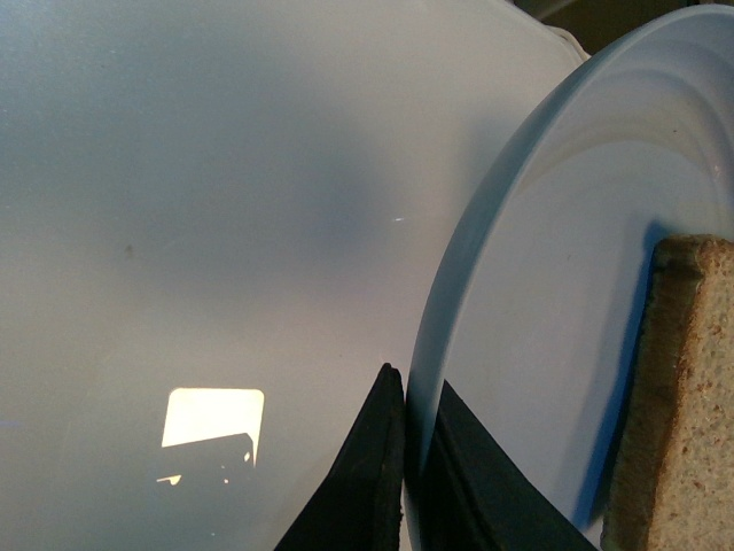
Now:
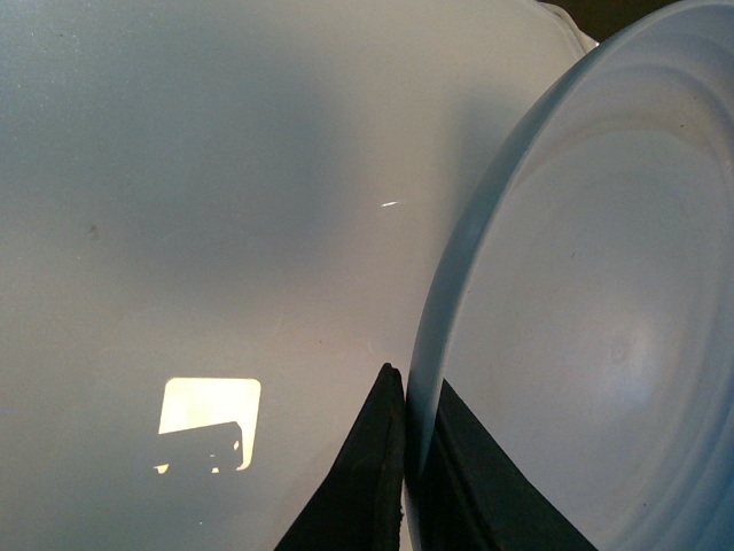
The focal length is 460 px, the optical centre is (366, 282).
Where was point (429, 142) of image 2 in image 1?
[444, 163]
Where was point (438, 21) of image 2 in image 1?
[452, 46]
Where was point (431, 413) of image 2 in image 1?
on the gripper
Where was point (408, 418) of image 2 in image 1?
on the gripper
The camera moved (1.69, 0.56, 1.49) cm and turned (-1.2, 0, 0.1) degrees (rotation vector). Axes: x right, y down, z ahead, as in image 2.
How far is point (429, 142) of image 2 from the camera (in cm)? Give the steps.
Same point in image 1: (444, 163)
Lens distortion: small
With the camera's turn undone = (444, 163) rotated by (1.2, 0, -0.1) degrees = (444, 153)
Shift in x = 444 - 429 = 15 px
Pixels from centre = 444 - 366 = 78 px
Depth = (focal length · move right - pixels from centre · move ahead) / shift = (460 · 1.69 - 78 · 1.49) / 15 = (777.4 - 116.22) / 15 = 661.18 / 15 = 44.1 cm
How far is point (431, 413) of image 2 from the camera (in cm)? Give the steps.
Same point in image 1: it moves with the camera, so can't triangulate
Depth by eye ≈ 8.2 cm
